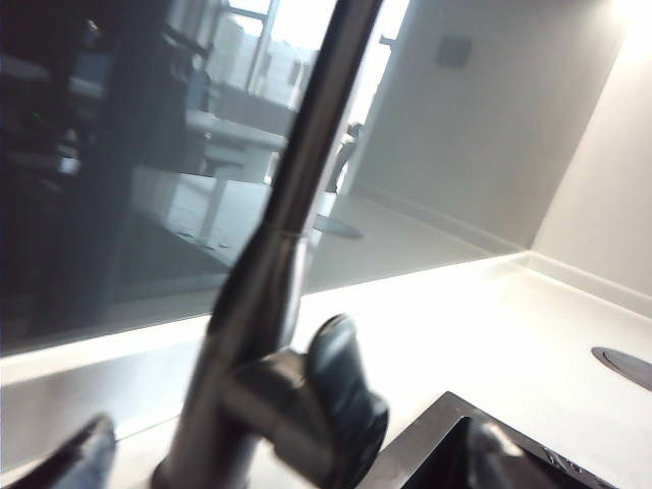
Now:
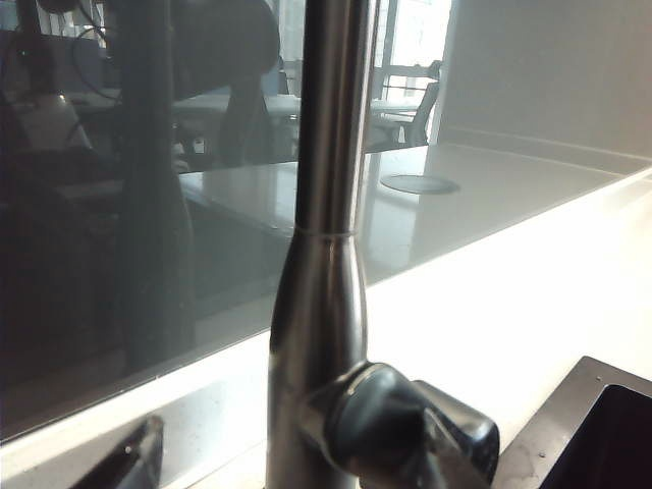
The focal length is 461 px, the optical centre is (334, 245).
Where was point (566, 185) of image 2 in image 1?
[449, 252]
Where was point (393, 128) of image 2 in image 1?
hidden
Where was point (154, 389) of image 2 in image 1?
[66, 353]
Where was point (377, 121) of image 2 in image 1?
hidden
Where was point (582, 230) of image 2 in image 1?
[455, 293]
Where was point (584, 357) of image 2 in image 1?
[447, 392]
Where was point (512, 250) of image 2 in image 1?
[400, 296]
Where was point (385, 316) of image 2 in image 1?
hidden
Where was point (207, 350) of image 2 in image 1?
[121, 328]
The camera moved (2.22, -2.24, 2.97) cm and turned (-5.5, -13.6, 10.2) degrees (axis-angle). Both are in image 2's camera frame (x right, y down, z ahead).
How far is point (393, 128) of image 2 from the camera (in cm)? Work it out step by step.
Match in image 1: hidden, so can't triangulate
Depth by eye ≈ 32.9 cm
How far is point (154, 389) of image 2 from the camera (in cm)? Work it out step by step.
Match in image 1: (66, 353)
Lens distortion: small
Corrected for the turn = (66, 353) rotated by (5.5, 13.6, -10.2) degrees = (216, 331)
Shift in x = 216 - 154 = 62 px
Pixels from centre = 216 - 334 = -118 px
Depth = (focal length · move right - pixels from centre · move ahead) / shift = (461 · 2.22 - (-118) · 2.97) / 62 = (1023.42 - (-350.46)) / 62 = 1373.88 / 62 = 22.2 cm
